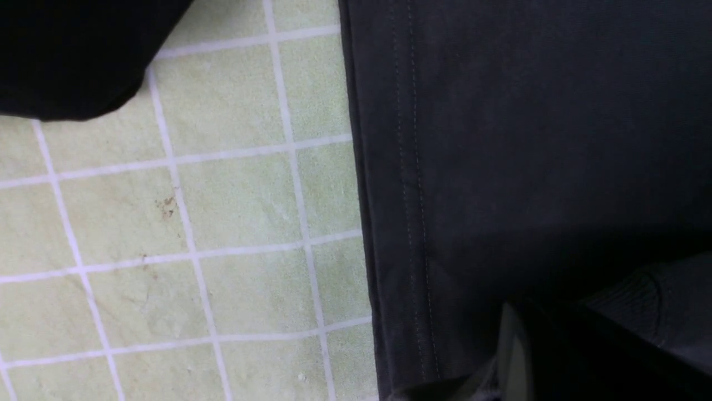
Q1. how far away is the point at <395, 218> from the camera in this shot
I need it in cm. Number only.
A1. 19.7

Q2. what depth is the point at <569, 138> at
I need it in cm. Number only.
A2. 18.6

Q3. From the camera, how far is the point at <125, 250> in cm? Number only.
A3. 20.5

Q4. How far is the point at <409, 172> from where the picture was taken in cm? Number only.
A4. 19.3

